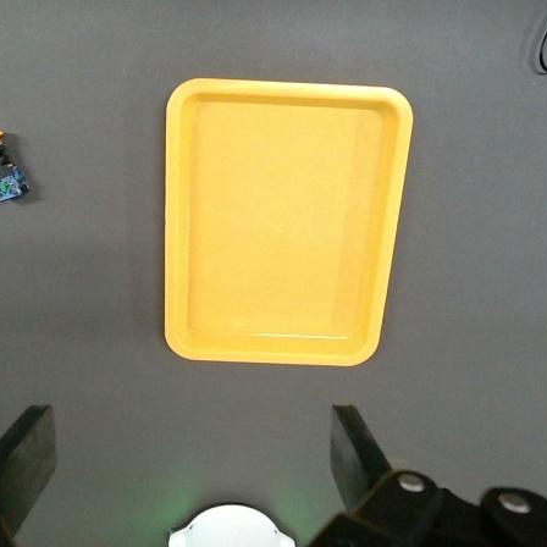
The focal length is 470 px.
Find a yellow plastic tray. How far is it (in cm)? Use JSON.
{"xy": [286, 171], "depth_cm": 54.9}
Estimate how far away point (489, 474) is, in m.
0.670
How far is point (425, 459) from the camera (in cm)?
66.5
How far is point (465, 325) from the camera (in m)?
0.604
